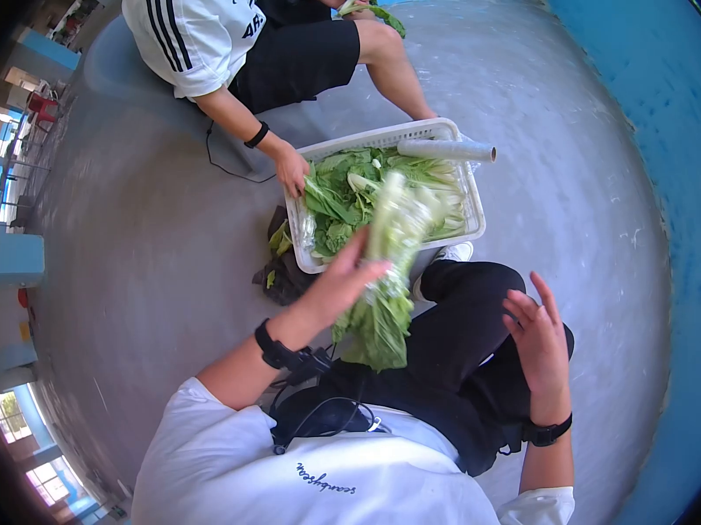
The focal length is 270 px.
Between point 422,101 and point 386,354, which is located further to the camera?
point 422,101

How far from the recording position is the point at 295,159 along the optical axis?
0.65 m

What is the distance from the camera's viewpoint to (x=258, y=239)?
3.446 ft

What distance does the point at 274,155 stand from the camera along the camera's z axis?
0.61 metres

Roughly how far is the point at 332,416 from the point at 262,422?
0.12m

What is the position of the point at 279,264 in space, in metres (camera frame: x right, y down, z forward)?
(-0.265, 0.009, 0.984)

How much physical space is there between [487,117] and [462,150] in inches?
20.83

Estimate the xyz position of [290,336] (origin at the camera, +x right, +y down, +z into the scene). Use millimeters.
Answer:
(-74, 92, 320)

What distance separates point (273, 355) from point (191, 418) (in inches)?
5.39

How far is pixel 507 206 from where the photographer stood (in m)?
0.91

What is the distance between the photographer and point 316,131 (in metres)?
0.86

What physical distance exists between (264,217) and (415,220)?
88.8 cm

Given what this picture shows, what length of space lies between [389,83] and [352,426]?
2.637ft

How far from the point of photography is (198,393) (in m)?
0.29

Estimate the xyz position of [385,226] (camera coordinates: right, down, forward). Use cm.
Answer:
(4.0, -4.0, 30.3)

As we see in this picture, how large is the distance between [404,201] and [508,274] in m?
0.33

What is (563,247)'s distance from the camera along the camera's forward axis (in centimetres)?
87.5

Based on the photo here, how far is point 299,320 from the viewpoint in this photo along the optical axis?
0.32 metres

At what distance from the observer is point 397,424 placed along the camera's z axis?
14.48 inches
